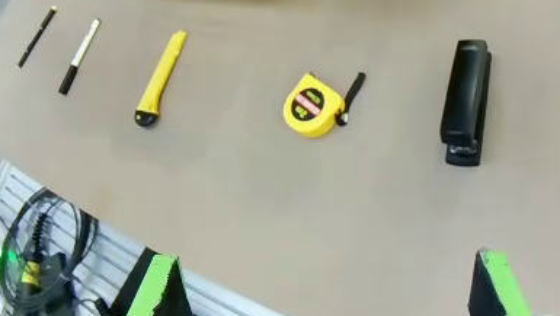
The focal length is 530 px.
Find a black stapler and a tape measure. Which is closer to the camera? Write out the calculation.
Black stapler: at (469, 86), depth ≈ 40.0 cm
Tape measure: at (313, 108), depth ≈ 48.5 cm
Comparison: 40.0 < 48.5
Closer: black stapler
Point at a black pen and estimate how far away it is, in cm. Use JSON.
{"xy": [51, 10], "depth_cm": 88.6}
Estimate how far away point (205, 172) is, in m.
0.561
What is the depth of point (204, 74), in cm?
62.2
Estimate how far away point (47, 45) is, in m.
0.851
